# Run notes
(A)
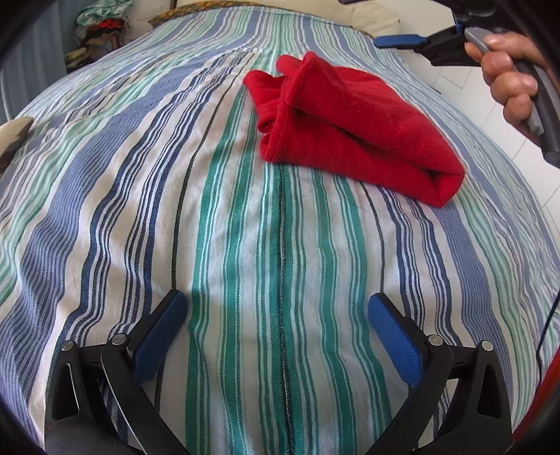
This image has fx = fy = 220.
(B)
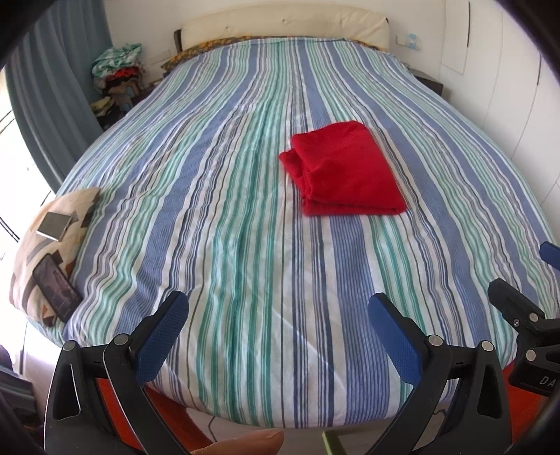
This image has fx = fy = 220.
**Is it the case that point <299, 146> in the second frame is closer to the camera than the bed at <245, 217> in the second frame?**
no

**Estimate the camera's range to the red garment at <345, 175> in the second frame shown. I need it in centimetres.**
approximately 34.3 cm

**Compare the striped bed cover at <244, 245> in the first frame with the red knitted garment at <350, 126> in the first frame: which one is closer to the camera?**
the striped bed cover

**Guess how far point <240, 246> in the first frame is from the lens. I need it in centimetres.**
approximately 10.3 cm

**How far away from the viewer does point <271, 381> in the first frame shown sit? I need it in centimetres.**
approximately 7.4 cm

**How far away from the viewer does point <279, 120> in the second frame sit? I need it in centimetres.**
approximately 54.2 cm

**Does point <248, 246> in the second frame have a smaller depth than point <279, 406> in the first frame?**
no

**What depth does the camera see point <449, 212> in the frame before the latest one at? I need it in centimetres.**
approximately 15.5 cm

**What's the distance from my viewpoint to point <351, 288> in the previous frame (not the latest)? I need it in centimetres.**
approximately 10.0 cm

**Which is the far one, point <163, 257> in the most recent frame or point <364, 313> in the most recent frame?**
point <163, 257> in the most recent frame

